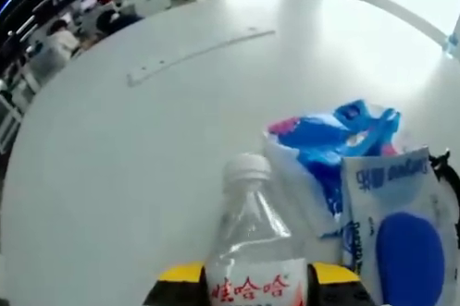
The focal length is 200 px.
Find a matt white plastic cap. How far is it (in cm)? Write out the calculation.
Position in the image: (247, 165)
Edges: (224, 170), (269, 164)
Span in pixels = sqrt((269 - 224)^2 + (170 - 164)^2) = 45 px
Actual span ≈ 2.8 cm
Depth = focal length * actual span / span in pixels = 200 * 2.8 / 45 = 12.4 cm
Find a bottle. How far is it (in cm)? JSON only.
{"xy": [255, 265], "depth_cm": 8.4}
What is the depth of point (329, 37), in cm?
32.1
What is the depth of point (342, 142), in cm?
15.4
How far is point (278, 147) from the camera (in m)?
0.135
